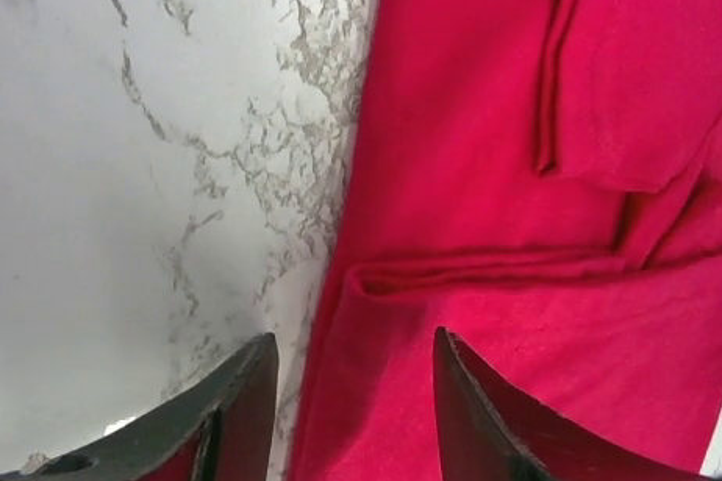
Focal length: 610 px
(1) Estimate the left/right move needed to align the gripper with the cloth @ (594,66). I need it in inches. Count right as positive.
Solution: 2.7
(2) Tell me how much farther the gripper must advance to line up with the cloth. I need it in inches.
Solution: 2.9
